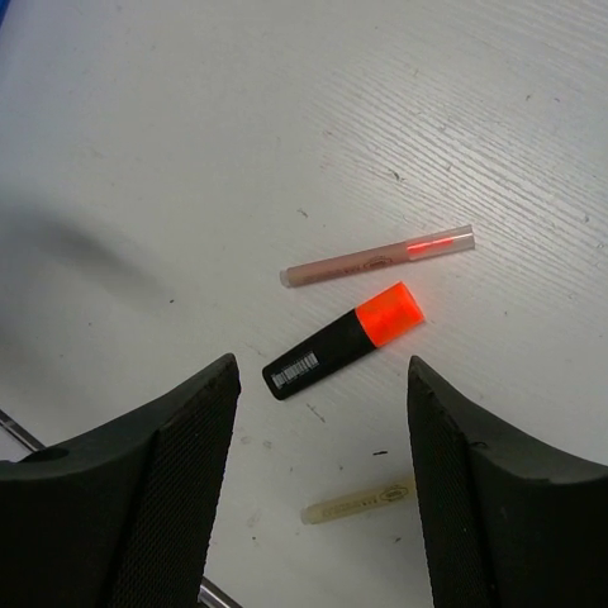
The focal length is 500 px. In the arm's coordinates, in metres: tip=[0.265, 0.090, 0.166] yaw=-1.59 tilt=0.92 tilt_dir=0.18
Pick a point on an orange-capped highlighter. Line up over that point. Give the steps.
Orange-capped highlighter: pixel (346, 340)
Going straight down, the gripper lands at: (394, 341)
Gap right in the picture ≈ -0.027 m
Gap up in the picture ≈ 0.000 m
Picture right, in the arm's axes = (cos(yaw), sin(yaw)) = (cos(-1.59), sin(-1.59)) = (-0.019, -1.000)
Picture up, in the arm's axes = (-sin(yaw), cos(yaw)) = (1.000, -0.019)
Move = gap right * picture right + gap up * picture up = -0.027 * (-0.019, -1.000) + 0.000 * (1.000, -0.019) = (0.001, 0.027) m
New position = tip + move = (0.265, 0.090) + (0.001, 0.027) = (0.266, 0.117) m
Distance to move = sqrt(0.001^2 + 0.027^2) = 0.027 m
Lined up already (within 0.02 m)? 0.027 >= 0.02, so no
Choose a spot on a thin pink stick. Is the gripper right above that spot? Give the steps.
Thin pink stick: pixel (374, 257)
Going straight down, the gripper lands at: (394, 341)
Gap right in the picture ≈ -0.012 m
Gap up in the picture ≈ 0.050 m
Picture right, in the arm's axes = (cos(yaw), sin(yaw)) = (cos(-1.59), sin(-1.59)) = (-0.019, -1.000)
Picture up, in the arm's axes = (-sin(yaw), cos(yaw)) = (1.000, -0.019)
Move = gap right * picture right + gap up * picture up = -0.012 * (-0.019, -1.000) + 0.050 * (1.000, -0.019) = (0.050, 0.011) m
New position = tip + move = (0.265, 0.090) + (0.050, 0.011) = (0.315, 0.101) m
Distance to move = sqrt(0.050^2 + 0.011^2) = 0.051 m
Lined up (within 0.02 m)? 0.051 >= 0.02, so no
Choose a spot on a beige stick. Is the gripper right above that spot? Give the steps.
Beige stick: pixel (360, 500)
Going straight down, the gripper lands at: (394, 341)
Gap right in the picture ≈ -0.021 m
Gap up in the picture ≈ -0.098 m
Picture right, in the arm's axes = (cos(yaw), sin(yaw)) = (cos(-1.59), sin(-1.59)) = (-0.019, -1.000)
Picture up, in the arm's axes = (-sin(yaw), cos(yaw)) = (1.000, -0.019)
Move = gap right * picture right + gap up * picture up = -0.021 * (-0.019, -1.000) + (-0.098) * (1.000, -0.019) = (-0.098, 0.023) m
New position = tip + move = (0.265, 0.090) + (-0.098, 0.023) = (0.167, 0.113) m
Distance to move = sqrt((-0.098)^2 + 0.023^2) = 0.101 m
Lined up (within 0.02 m)? 0.101 >= 0.02, so no
